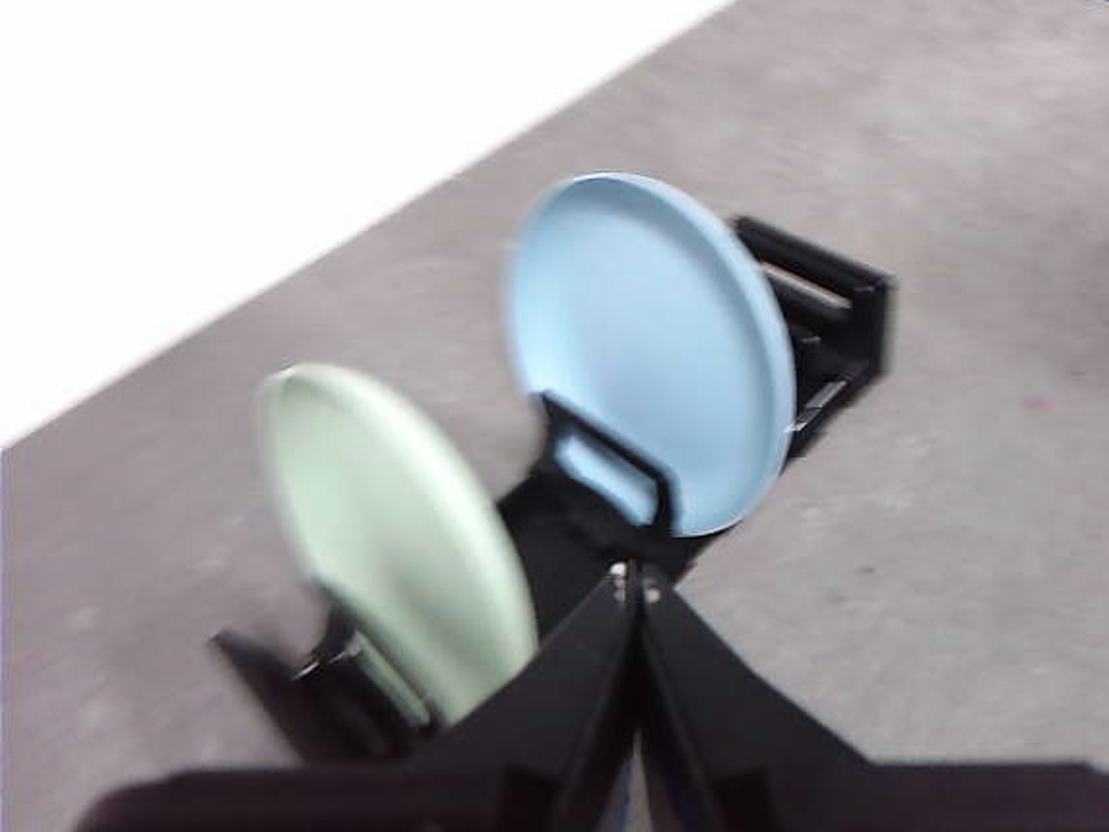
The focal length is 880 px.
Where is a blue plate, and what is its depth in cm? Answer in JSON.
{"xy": [644, 315], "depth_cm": 47.6}
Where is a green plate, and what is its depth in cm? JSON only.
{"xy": [390, 518], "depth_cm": 44.7}
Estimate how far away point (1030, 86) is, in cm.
73.6
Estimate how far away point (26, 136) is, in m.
0.577
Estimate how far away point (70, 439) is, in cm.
66.0
